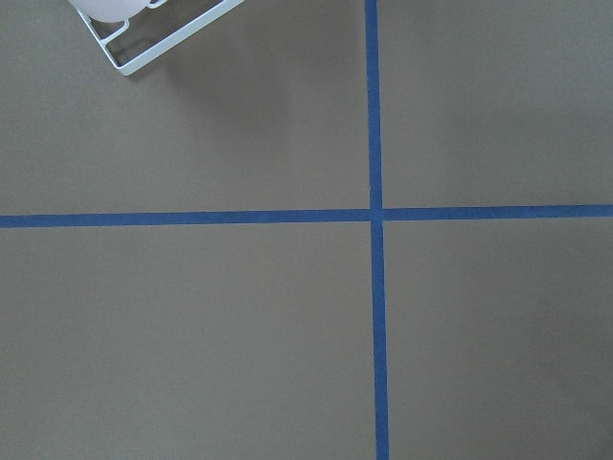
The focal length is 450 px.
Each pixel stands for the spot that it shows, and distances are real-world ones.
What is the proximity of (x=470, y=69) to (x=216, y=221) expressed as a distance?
241 millimetres

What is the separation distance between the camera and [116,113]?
36.9 centimetres

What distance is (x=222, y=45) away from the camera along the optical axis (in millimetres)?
369

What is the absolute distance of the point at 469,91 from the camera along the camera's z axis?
36.1 centimetres

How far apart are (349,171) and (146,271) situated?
0.184 m

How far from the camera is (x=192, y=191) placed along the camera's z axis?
364mm

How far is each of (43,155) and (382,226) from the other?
0.286m

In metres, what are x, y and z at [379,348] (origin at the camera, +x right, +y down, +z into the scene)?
(0.058, 0.092, 0.353)

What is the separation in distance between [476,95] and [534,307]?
0.576ft

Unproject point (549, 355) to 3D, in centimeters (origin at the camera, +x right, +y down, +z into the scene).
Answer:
(19.0, 9.6, 34.9)

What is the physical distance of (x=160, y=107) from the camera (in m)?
0.368

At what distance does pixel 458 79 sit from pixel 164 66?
0.242m

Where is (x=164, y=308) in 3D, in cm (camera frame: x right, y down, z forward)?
(-11.5, 6.1, 36.0)

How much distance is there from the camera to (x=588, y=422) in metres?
0.345

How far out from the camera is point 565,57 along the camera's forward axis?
36.0 cm

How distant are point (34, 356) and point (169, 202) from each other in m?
0.167

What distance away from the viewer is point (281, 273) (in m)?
0.359

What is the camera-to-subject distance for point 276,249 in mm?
360
